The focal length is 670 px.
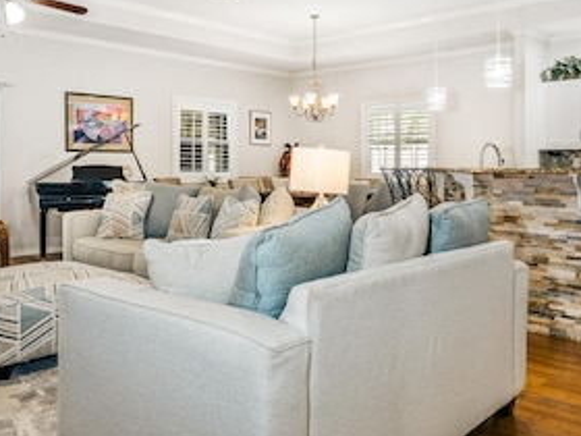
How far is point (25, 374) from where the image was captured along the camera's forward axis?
11.0 ft

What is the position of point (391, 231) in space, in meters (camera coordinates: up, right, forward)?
(-0.05, 0.32, 2.16)

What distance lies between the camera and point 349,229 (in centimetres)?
211

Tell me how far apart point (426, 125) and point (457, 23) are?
5.54 feet

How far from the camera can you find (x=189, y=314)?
5.67ft

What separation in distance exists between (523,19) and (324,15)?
84.1 inches

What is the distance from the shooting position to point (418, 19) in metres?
8.11

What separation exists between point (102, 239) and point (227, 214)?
1.16 metres

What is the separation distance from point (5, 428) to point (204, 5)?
5629mm

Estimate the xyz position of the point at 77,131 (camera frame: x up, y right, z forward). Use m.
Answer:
(1.01, -2.56, 8.00)

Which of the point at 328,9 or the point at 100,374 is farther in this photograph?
the point at 328,9

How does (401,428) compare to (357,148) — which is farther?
(357,148)

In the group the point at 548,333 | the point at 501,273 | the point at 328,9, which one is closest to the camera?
the point at 501,273

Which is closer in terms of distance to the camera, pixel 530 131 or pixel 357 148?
pixel 530 131

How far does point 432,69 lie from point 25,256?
18.6 ft

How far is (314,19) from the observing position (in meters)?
8.11

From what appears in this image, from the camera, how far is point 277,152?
10559 millimetres

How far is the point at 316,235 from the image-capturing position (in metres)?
1.95

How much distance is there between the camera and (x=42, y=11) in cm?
686

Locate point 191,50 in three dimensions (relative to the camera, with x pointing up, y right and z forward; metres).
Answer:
(2.09, -1.27, 8.64)

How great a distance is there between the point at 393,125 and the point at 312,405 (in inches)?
325

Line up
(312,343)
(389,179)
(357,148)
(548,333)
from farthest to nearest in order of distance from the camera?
1. (357,148)
2. (389,179)
3. (548,333)
4. (312,343)

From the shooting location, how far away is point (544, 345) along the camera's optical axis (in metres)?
4.22
